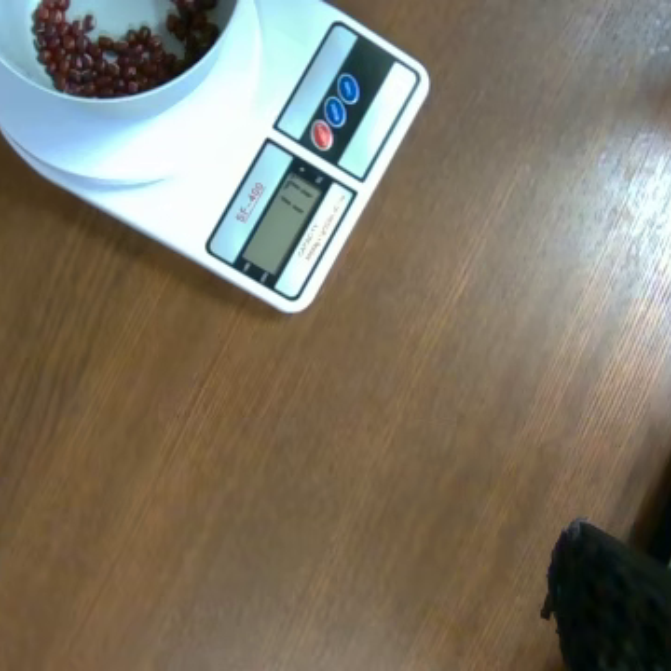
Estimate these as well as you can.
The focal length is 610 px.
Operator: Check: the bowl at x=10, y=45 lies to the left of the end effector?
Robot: Yes
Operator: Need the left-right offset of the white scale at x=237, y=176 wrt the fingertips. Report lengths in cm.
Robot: The off-center distance of the white scale at x=237, y=176 from the gripper centerline is 2.1 centimeters left.
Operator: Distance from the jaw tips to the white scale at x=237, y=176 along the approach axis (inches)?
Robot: Along where the gripper points, the separation between its tips and the white scale at x=237, y=176 is 9.7 inches.
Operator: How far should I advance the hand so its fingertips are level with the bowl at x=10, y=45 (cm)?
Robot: The gripper's remaining advance to be level with the bowl at x=10, y=45 is 22.2 centimeters.
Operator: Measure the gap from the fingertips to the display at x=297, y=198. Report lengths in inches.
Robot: The Euclidean distance from the gripper fingertips to the display at x=297, y=198 is 9.7 inches.
